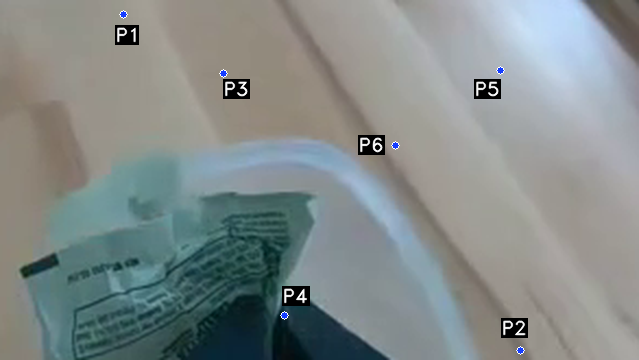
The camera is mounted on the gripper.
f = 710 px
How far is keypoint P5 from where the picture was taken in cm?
27.3
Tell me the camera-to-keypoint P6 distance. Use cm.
24.6
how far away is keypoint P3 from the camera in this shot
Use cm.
25.0
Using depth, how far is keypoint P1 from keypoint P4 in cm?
18.8
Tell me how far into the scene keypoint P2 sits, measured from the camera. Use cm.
21.5
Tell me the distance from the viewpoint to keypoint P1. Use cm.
25.6
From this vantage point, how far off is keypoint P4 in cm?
9.9
